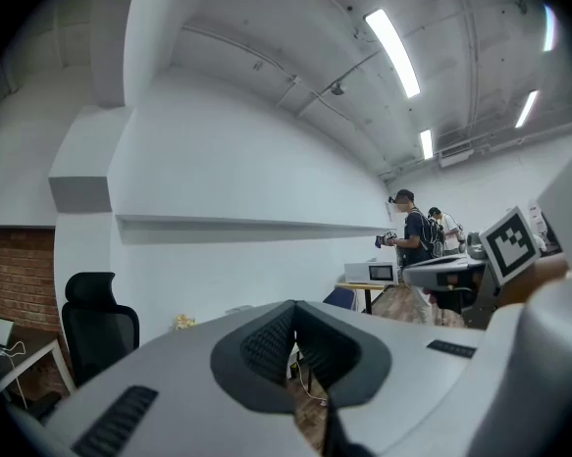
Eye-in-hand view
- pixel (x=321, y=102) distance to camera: 160.6 centimeters
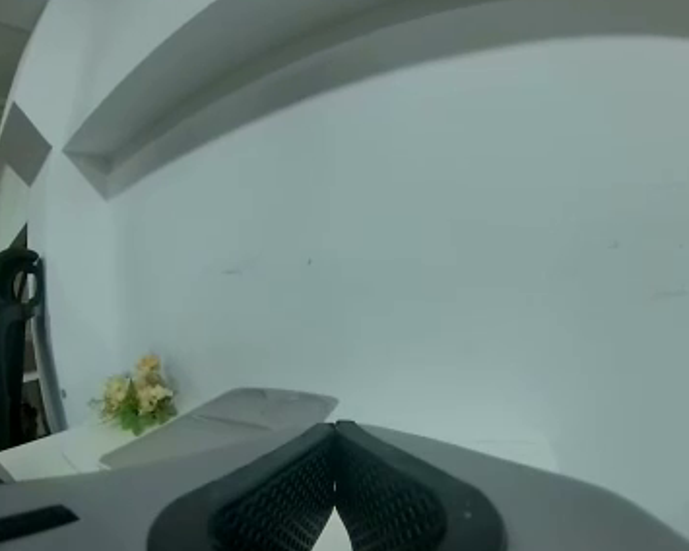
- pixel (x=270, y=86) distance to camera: 48.6 centimeters
